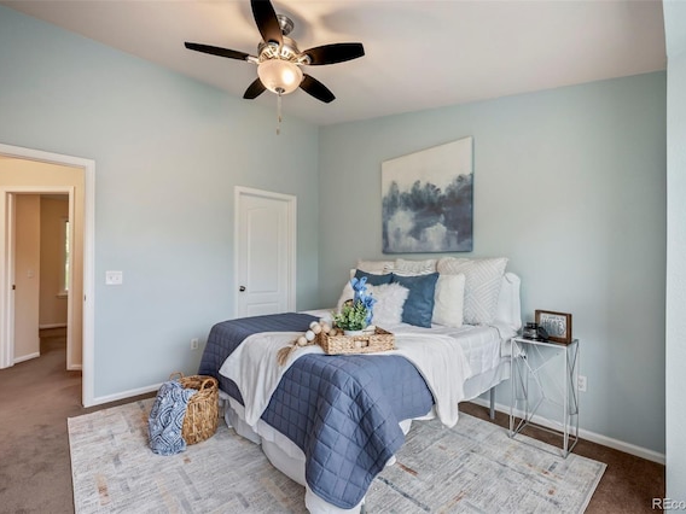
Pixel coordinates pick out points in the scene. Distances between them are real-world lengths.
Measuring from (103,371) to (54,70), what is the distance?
2.47m

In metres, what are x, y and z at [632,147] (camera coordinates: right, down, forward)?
(1.95, -0.74, 2.34)

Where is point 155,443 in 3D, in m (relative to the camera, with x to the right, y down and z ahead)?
(-1.17, 1.16, 2.17)

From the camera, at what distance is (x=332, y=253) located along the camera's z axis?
4.45 meters

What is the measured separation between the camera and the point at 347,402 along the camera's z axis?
157cm

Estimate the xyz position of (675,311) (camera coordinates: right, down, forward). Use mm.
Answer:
(1558, 257, 1624)

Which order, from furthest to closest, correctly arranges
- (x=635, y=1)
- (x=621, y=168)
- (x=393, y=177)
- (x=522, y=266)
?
(x=393, y=177)
(x=522, y=266)
(x=621, y=168)
(x=635, y=1)

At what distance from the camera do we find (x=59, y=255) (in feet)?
21.3

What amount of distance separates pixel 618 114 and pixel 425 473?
2.69 meters

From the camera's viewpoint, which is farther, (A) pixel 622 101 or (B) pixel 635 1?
(A) pixel 622 101

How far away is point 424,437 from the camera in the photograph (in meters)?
2.43

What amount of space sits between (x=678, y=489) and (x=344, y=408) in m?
1.57

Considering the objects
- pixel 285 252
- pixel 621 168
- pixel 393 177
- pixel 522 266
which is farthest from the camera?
pixel 285 252

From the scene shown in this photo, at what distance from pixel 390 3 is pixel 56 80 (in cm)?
264

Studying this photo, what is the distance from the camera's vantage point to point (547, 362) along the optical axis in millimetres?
2659

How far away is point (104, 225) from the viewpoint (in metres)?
2.99

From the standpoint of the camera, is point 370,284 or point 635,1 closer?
point 635,1

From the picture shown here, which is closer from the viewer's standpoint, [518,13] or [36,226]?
[518,13]

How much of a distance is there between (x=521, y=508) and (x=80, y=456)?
100 inches

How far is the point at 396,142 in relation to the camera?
3736 millimetres

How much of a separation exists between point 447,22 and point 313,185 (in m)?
2.70

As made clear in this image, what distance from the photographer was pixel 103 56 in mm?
2953

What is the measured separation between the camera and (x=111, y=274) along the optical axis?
3036 millimetres
